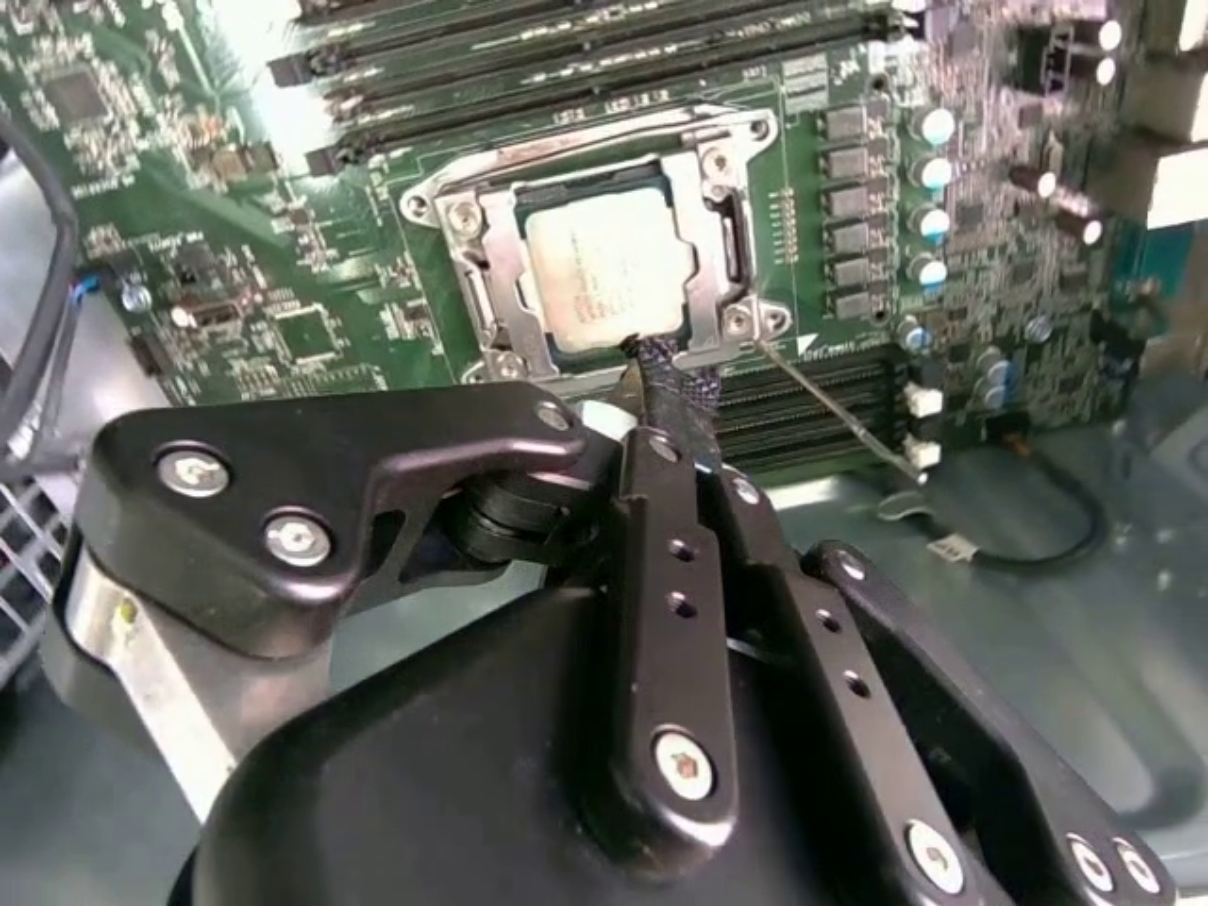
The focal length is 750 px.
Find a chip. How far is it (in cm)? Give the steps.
Pixel: (72, 93)
Opposite edges: (55, 107), (99, 88)
Span in the image = √((99 - 55)² + (107 - 88)²) = 48 px
Physical span ≈ 1.3 cm
Distance = focal length × physical span / span in the image = 750 × 1.3 / 48 = 20.3 cm
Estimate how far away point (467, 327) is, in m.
0.225
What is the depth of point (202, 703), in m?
0.064
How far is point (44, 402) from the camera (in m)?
0.177
